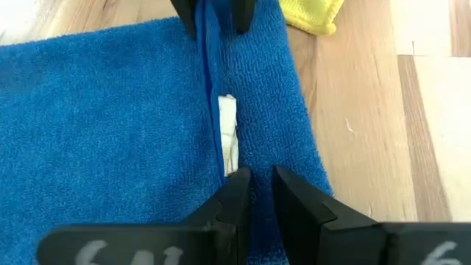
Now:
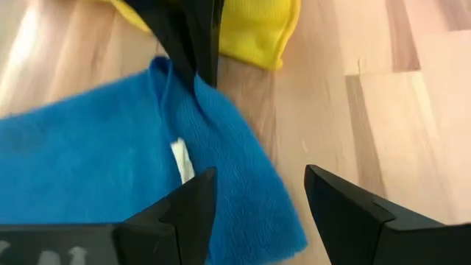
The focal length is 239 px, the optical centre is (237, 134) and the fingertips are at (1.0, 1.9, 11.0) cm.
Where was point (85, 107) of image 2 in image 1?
[93, 47]
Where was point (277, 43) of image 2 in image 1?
[329, 7]
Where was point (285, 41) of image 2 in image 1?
[335, 6]
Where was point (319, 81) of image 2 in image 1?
[368, 56]
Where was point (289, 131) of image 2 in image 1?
[332, 107]
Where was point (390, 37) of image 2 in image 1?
[450, 20]
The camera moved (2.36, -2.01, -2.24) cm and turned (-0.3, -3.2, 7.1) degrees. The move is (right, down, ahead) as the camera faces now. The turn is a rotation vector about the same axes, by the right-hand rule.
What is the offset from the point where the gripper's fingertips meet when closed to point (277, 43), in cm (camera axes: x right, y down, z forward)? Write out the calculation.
Same point in image 1: (329, 7)
Lens distortion: small
Corrected for the turn = (329, 7) rotated by (0.3, 3.2, -7.1) degrees = (328, -9)
Parallax in y = -9 - 43 = -52 px
Pixels from centre = -9 - 134 = -143 px
Depth = (focal length × move down - pixels from centre × move ahead) / parallax = (239 × (-2.01) - (-143) × (-2.24)) / (-52) = (-480.39 - 320.32) / (-52) = -800.71 / (-52) = 15.4 cm
Right of the camera = (x - centre x) × depth / focal length = (277 - 237) × 15.4 / 239 = 2.6 cm
Down from the camera = (y - centre y) × depth / focal length = (43 - 134) × 15.4 / 239 = -5.9 cm
Offset = (right, down, depth) - fingertips = (2.6, -5.9, 15.4) - (1.0, 1.9, 11.0) = (1.6, -7.8, 4.4) cm
Between the fingers? no
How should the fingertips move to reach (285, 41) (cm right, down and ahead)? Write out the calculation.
Same point in image 1: (335, 6)
Lens distortion: small
Corrected for the turn = (335, 6) rotated by (0.3, 3.2, -7.1) degrees = (334, -11)
Parallax in y = -11 - 41 = -52 px
Pixels from centre = -11 - 134 = -145 px
Depth = (focal length × move down - pixels from centre × move ahead) / parallax = (239 × (-2.01) - (-145) × (-2.24)) / (-52) = (-480.39 - 324.8) / (-52) = -805.19 / (-52) = 15.5 cm
Right of the camera = (x - centre x) × depth / focal length = (285 - 237) × 15.5 / 239 = 3.1 cm
Down from the camera = (y - centre y) × depth / focal length = (41 - 134) × 15.5 / 239 = -6.0 cm
Offset = (right, down, depth) - fingertips = (3.1, -6.0, 15.5) - (1.0, 1.9, 11.0) = (2.1, -7.9, 4.5) cm
Between the fingers? no
